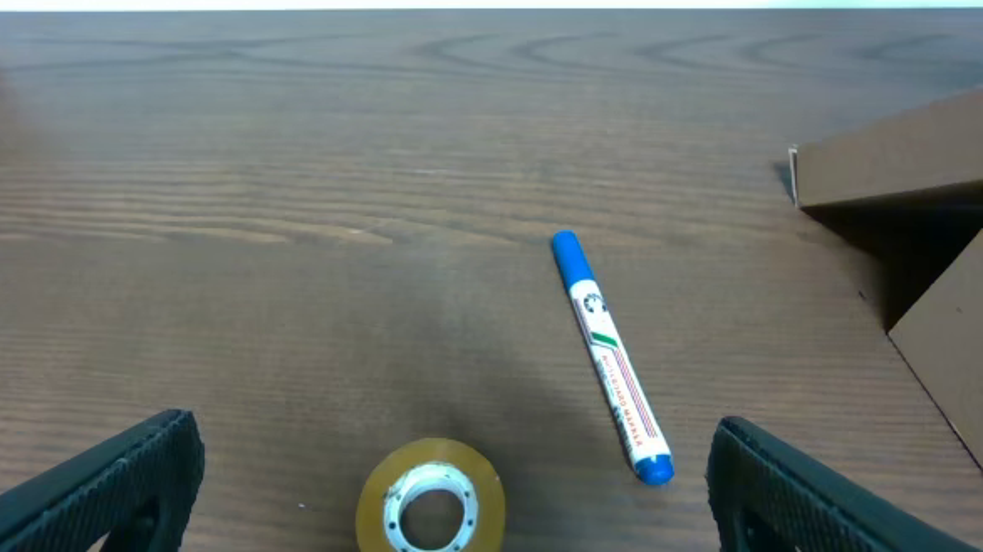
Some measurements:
Query: For a student exercise: find the displacement, in the gripper frame, from the fingertips to the tape roll. A rough figure will do.
Result: Move 6 mm to the left, 99 mm down and 86 mm forward.
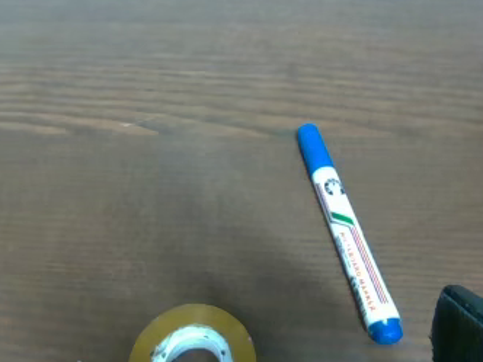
Query: For a student exercise: find the displacement, in the gripper frame, from the fingertips to the tape roll. A rough figure will do.
Result: Move 6 mm to the left, 99 mm down and 85 mm forward.
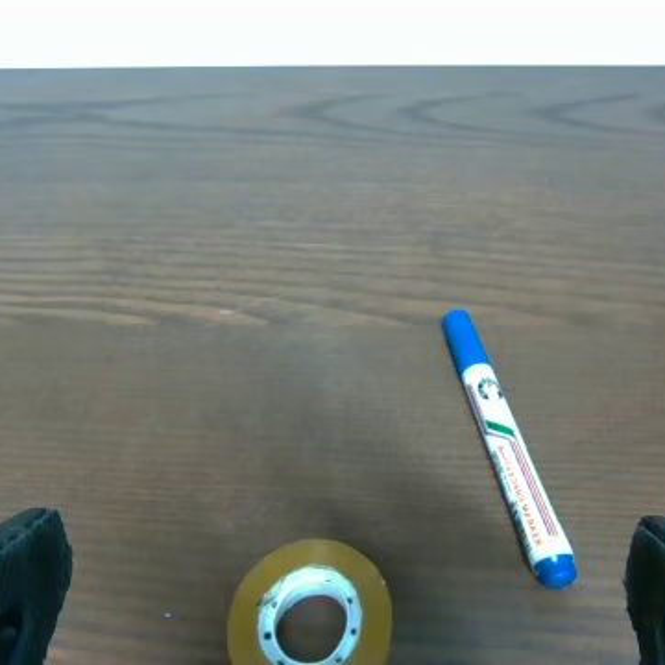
Query: For a student exercise: find the displacement, in the gripper frame, from the fingertips to the tape roll. A rough figure will do.
Result: Move 11 mm to the left, 99 mm down and 85 mm forward.
